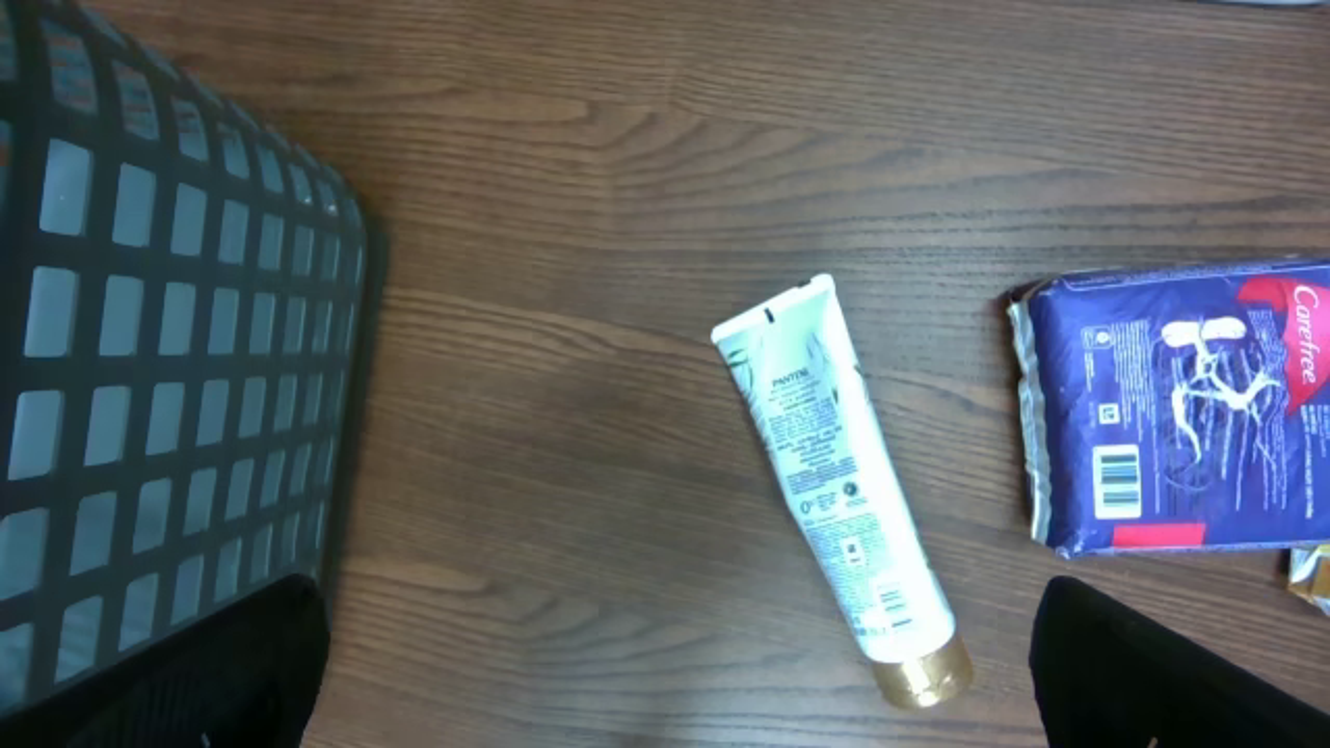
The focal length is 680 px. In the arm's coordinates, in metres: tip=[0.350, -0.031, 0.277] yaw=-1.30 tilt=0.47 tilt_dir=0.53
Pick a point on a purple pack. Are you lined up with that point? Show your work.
Purple pack: at (1175, 356)
Where the gripper would land: (729, 435)
Error right in the image ≈ 0.195 m
Error up in the image ≈ 0.044 m
Image right, in the arm's axes = (cos(yaw), sin(yaw)) = (cos(-1.30), sin(-1.30)) = (0.267, -0.964)
Image up, in the arm's axes = (-sin(yaw), cos(yaw)) = (0.964, 0.267)
Move = error right × image right + error up × image up = 0.195 × (0.267, -0.964) + 0.044 × (0.964, 0.267) = (0.094, -0.176) m
Goal = tip + move = (0.350, -0.031) + (0.094, -0.176) = (0.444, -0.207) m
Length of the move = √(0.094² + (-0.176)²) = 0.200 m
Lined up (within 0.02 m)? 0.200 ≥ 0.02, so no
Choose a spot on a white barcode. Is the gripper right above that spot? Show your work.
White barcode: at (1114, 456)
Where the gripper would land: (729, 435)
Error right in the image ≈ 0.173 m
Error up in the image ≈ 0.001 m
Image right, in the arm's axes = (cos(yaw), sin(yaw)) = (cos(-1.30), sin(-1.30)) = (0.267, -0.964)
Image up, in the arm's axes = (-sin(yaw), cos(yaw)) = (0.964, 0.267)
Move = error right × image right + error up × image up = 0.173 × (0.267, -0.964) + 0.001 × (0.964, 0.267) = (0.047, -0.167) m
Goal = tip + move = (0.350, -0.031) + (0.047, -0.167) = (0.397, -0.198) m
Length of the move = √(0.047² + (-0.167)²) = 0.173 m
Lined up (within 0.02 m)? 0.173 ≥ 0.02, so no
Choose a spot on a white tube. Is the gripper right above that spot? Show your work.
White tube: at (786, 350)
Where the gripper would land: (729, 435)
Error right in the image ≈ 0.030 m
Error up in the image ≈ 0.047 m
Image right, in the arm's axes = (cos(yaw), sin(yaw)) = (cos(-1.30), sin(-1.30)) = (0.267, -0.964)
Image up, in the arm's axes = (-sin(yaw), cos(yaw)) = (0.964, 0.267)
Move = error right × image right + error up × image up = 0.030 × (0.267, -0.964) + 0.047 × (0.964, 0.267) = (0.053, -0.016) m
Goal = tip + move = (0.350, -0.031) + (0.053, -0.016) = (0.403, -0.047) m
Length of the move = √(0.053² + (-0.016)²) = 0.055 m
Lined up (within 0.02 m)? 0.055 ≥ 0.02, so no
